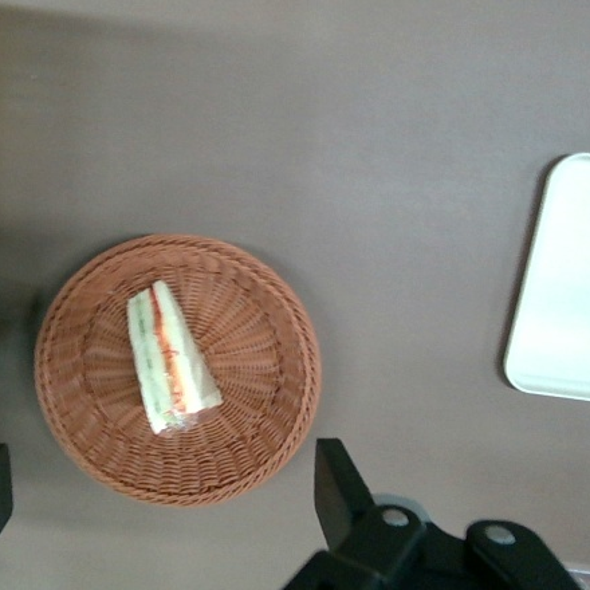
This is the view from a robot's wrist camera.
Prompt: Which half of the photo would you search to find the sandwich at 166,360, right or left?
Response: Left.

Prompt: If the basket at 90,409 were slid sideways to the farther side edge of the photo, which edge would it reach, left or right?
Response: Right.

